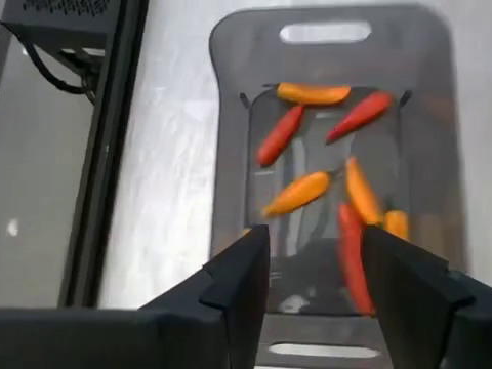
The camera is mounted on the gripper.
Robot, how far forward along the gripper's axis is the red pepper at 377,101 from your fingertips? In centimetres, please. 17cm
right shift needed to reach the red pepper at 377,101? yes
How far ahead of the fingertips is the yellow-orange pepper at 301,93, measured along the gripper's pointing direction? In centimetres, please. 17cm
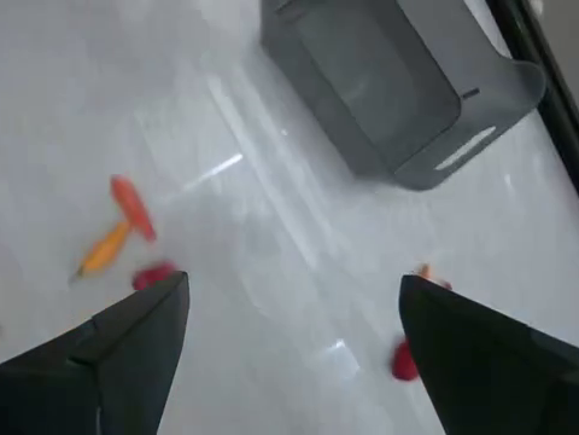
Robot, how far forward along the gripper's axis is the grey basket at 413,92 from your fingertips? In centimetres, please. 28cm
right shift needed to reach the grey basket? yes
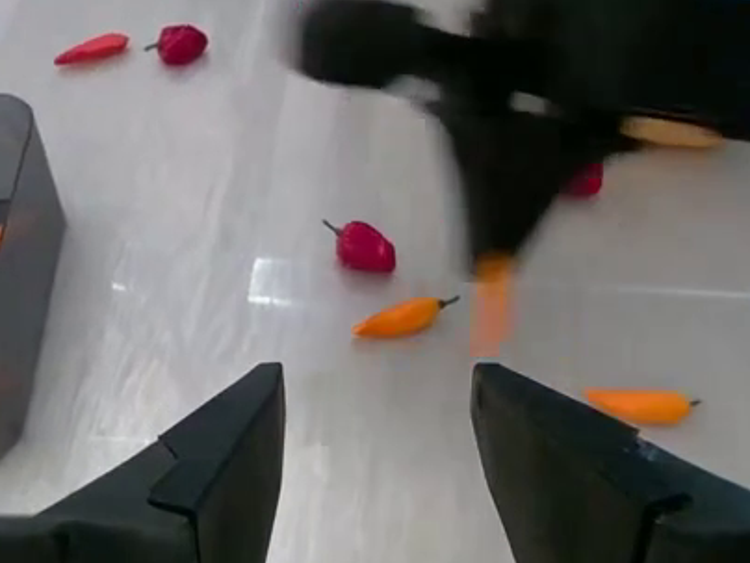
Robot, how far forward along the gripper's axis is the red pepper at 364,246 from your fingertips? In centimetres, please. 26cm
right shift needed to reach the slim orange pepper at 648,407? yes
